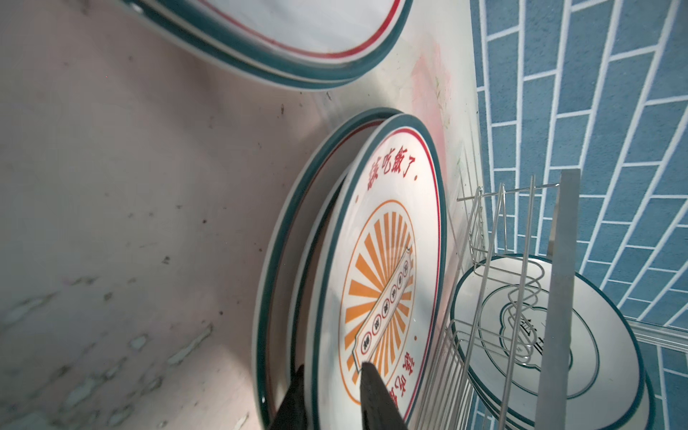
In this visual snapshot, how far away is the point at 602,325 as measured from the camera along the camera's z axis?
0.881 feet

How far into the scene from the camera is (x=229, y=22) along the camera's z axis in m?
0.06

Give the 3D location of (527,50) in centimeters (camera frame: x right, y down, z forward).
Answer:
(25.2, -22.6, 31.6)

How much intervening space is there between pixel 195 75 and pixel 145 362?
0.09 m

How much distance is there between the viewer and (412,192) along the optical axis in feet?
0.56

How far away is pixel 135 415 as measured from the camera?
0.08 metres

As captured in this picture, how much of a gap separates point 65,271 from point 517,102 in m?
0.50

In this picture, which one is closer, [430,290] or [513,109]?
[430,290]

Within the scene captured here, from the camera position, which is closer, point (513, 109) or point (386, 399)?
point (386, 399)

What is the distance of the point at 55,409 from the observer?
0.06 m

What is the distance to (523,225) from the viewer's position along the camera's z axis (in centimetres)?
53.0

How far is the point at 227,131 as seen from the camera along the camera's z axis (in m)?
0.09

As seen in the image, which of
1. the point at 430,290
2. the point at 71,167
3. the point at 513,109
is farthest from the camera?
the point at 513,109

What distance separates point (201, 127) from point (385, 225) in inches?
4.14

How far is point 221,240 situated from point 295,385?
0.177 feet

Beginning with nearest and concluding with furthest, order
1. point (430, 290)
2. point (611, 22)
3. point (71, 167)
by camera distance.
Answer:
point (71, 167), point (430, 290), point (611, 22)

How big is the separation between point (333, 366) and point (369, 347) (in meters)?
0.04

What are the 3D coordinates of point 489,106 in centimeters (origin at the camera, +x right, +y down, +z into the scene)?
(24.9, -19.2, 38.7)

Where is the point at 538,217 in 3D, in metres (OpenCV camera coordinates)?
(0.421, -0.034, 0.497)

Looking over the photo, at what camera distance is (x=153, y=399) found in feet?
0.26

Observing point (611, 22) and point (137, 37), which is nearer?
point (137, 37)

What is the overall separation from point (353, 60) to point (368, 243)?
0.08m

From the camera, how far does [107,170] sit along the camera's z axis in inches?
2.57
